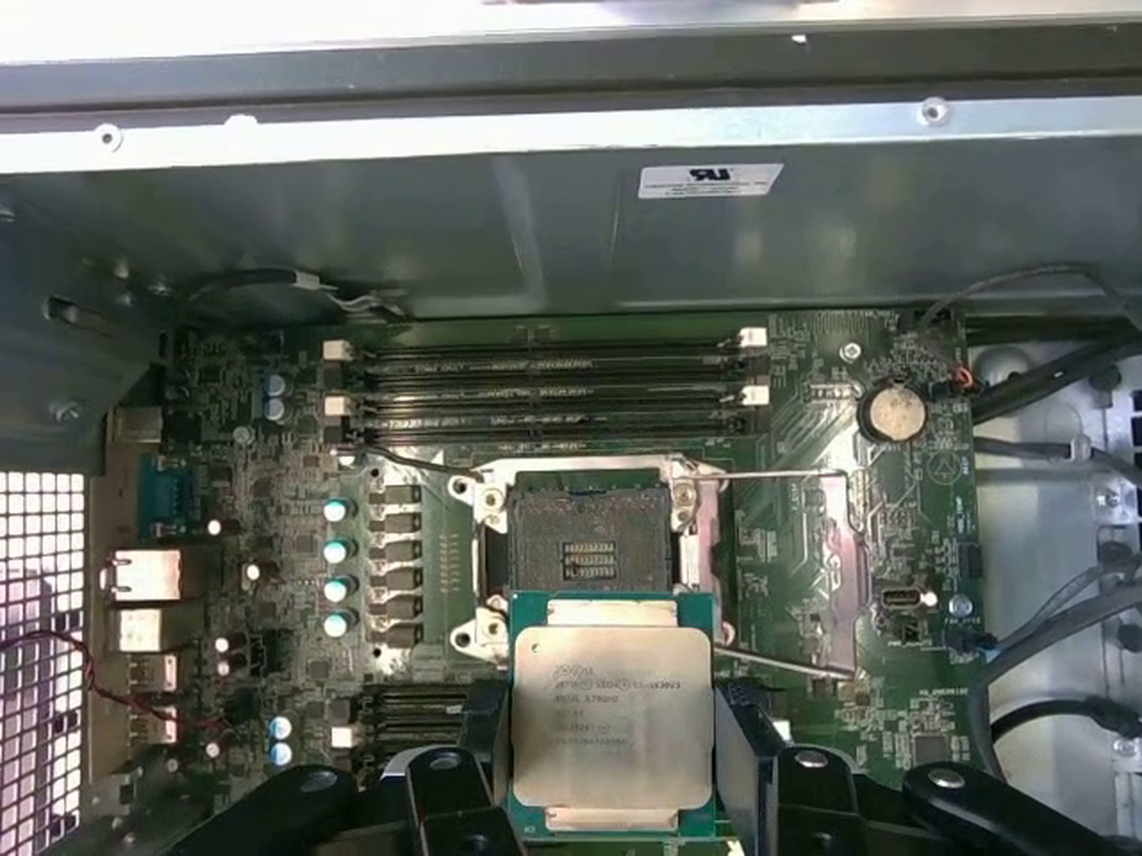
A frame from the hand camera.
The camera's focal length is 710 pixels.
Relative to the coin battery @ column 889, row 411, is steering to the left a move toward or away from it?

Away from.

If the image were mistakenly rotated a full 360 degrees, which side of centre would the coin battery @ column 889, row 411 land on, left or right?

Right.

